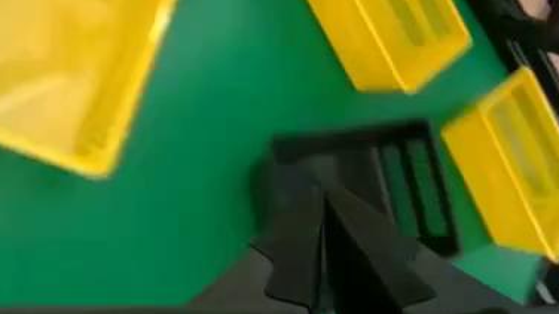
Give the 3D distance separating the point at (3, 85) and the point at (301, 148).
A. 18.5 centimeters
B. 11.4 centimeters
A

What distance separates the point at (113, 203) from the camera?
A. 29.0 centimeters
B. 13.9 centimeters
A

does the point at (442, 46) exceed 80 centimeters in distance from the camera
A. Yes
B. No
B

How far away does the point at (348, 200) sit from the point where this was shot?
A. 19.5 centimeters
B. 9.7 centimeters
B

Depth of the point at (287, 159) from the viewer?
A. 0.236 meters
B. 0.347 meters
B

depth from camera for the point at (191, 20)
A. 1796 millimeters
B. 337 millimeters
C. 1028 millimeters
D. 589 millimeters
B

